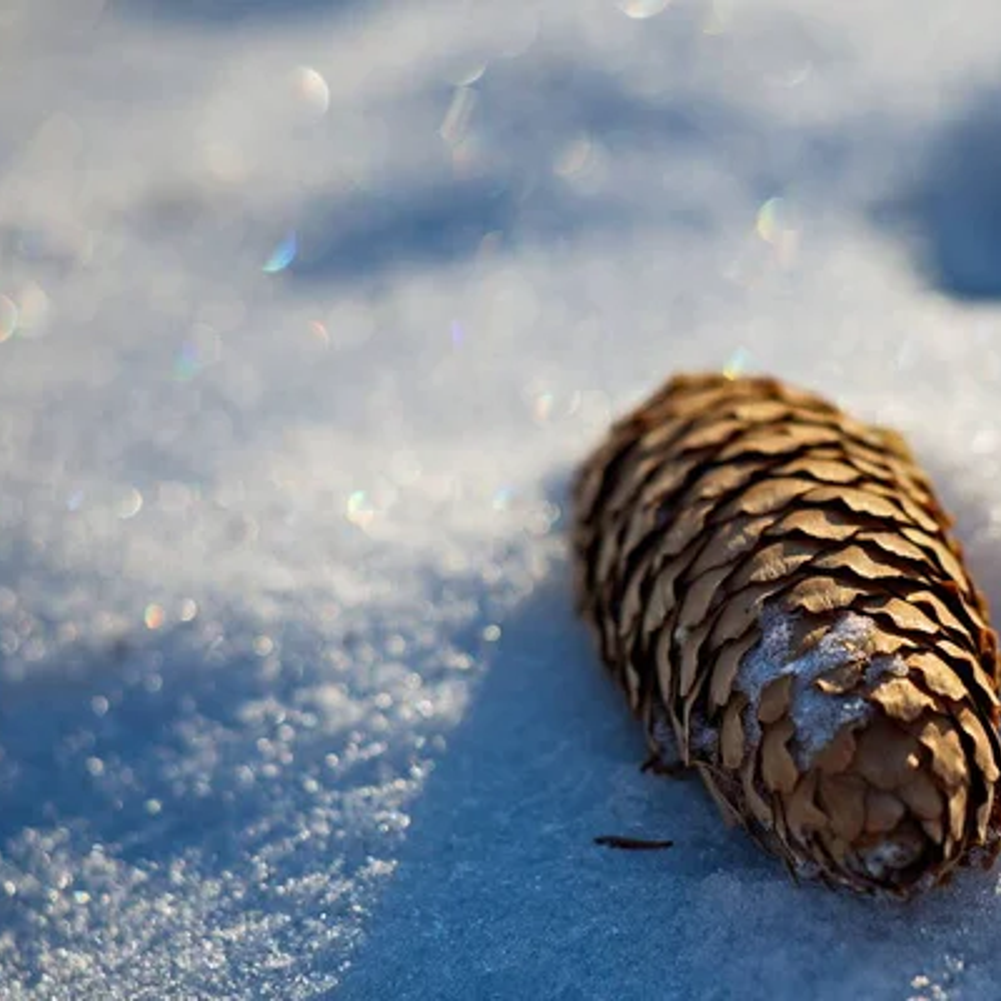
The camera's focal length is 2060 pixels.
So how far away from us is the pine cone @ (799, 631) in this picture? The camera is 254 millimeters from the pine cone @ (799, 631).
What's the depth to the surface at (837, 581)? Somewhere near 257 millimeters.
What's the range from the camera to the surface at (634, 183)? About 378 millimeters from the camera.
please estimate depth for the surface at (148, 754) Looks like 293 millimeters.
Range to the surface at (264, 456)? 336 millimeters, roughly.
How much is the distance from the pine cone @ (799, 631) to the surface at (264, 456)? 119 millimeters or so.
